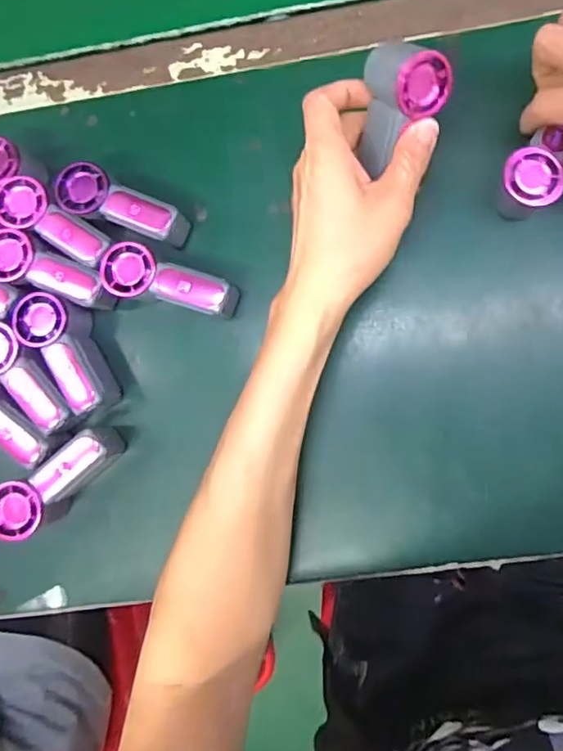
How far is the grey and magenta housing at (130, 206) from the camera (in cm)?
44.0
